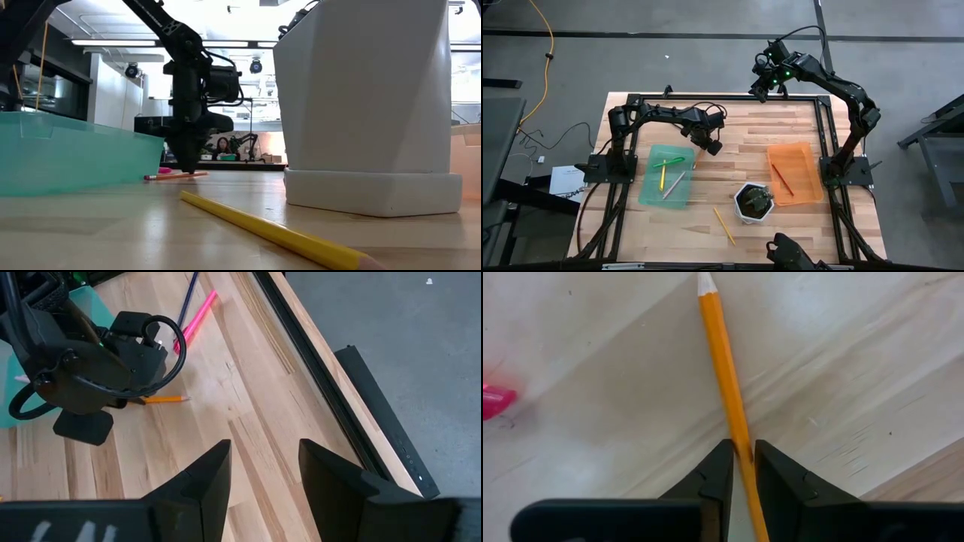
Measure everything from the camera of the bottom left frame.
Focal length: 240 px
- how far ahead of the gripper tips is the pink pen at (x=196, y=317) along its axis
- 0.364 meters
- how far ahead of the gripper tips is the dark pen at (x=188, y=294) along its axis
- 0.410 meters
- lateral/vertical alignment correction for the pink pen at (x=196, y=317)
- 0.096 meters to the left, 0.053 meters up
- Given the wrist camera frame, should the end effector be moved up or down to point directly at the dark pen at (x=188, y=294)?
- Up
